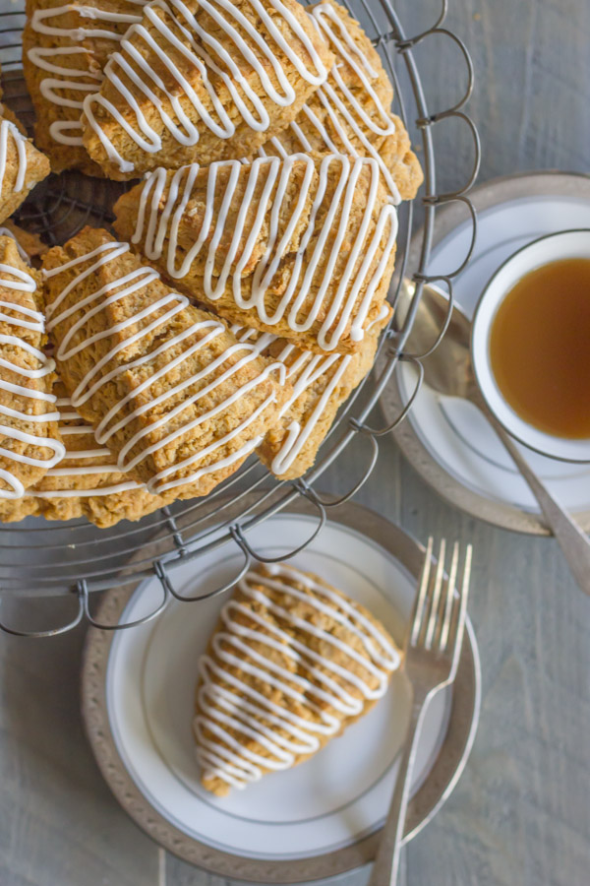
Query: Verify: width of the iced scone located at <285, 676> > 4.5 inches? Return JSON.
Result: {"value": false}
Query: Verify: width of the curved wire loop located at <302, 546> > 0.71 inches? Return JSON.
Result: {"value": true}
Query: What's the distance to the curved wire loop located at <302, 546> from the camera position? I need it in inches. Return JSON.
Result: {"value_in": 16.8}
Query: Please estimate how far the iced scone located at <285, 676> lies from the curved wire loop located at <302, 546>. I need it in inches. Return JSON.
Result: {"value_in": 3.9}
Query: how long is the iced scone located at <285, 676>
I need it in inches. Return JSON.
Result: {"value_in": 3.9}
